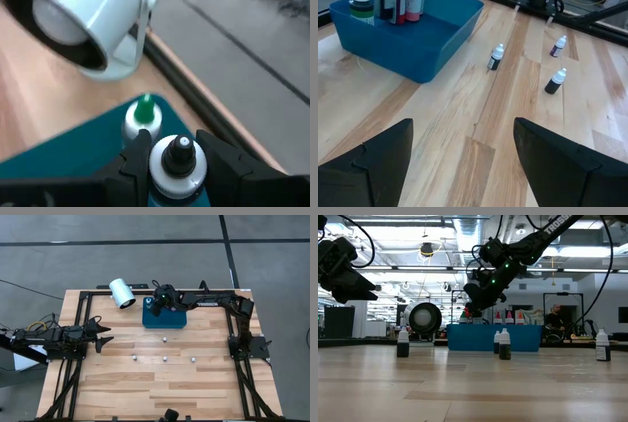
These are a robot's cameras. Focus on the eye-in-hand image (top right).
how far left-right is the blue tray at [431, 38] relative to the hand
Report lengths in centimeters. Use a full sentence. Lining my fingers up with the blue tray at [431, 38] takes a sideways move of 4.2 centimeters to the left.
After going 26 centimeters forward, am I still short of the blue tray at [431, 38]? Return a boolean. true
